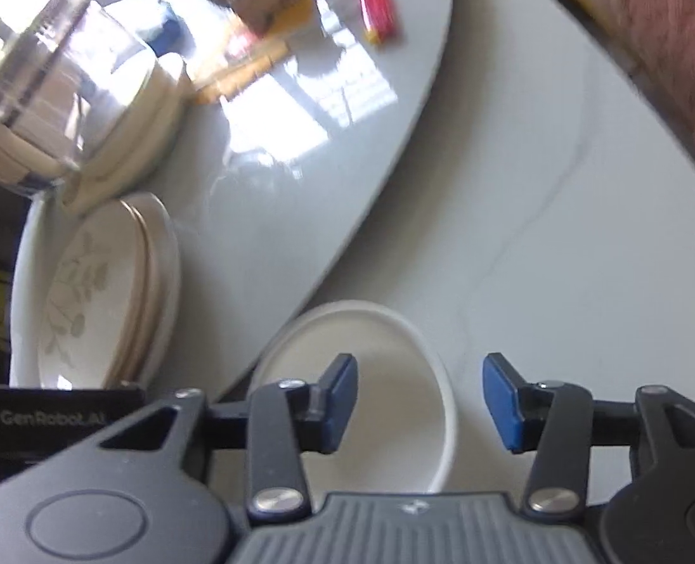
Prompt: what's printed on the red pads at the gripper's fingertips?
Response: The fingertip pads are blue, not red, and I can't see any print on them.

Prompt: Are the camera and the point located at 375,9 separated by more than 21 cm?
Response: Yes.

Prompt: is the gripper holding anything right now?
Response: No, the jaws are open with nothing gripped between them, though a round white dish is just below the left finger.

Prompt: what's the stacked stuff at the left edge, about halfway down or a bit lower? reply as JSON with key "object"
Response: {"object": "stack of plates or shallow bowls"}

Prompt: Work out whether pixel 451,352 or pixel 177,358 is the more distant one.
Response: pixel 177,358

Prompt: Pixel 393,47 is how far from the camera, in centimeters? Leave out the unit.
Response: 32.0

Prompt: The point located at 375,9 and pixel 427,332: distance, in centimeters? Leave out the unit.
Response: 26.2

